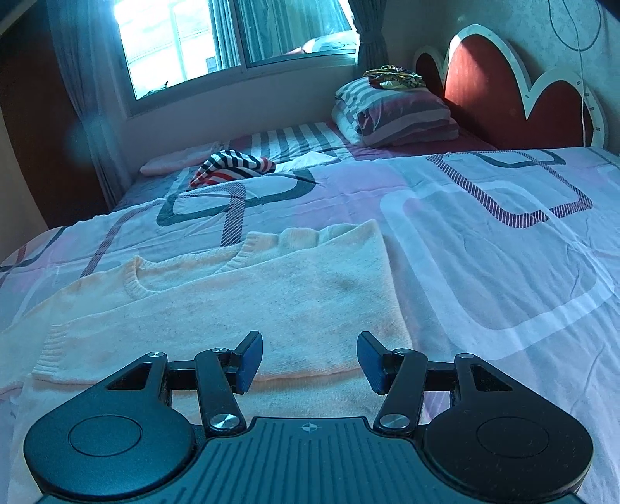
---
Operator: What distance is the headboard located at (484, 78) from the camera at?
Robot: around 96.2 centimetres
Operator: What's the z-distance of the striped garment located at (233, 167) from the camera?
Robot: around 85.8 centimetres
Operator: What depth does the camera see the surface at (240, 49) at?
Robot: around 143.0 centimetres
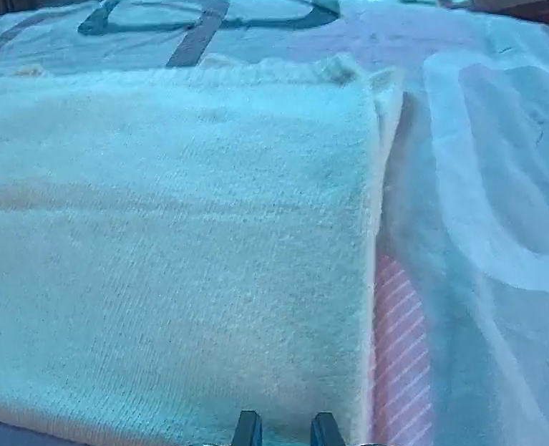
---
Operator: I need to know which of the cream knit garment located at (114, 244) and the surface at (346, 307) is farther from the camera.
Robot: the cream knit garment located at (114, 244)
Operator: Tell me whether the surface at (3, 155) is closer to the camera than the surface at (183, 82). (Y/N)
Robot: Y
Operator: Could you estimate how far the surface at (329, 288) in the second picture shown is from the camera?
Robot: around 21.1 centimetres
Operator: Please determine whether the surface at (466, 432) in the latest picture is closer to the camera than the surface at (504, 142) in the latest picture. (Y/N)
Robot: Y
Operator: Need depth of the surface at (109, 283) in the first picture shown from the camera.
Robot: around 29.4 centimetres
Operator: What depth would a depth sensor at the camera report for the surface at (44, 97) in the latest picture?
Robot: around 34.1 centimetres
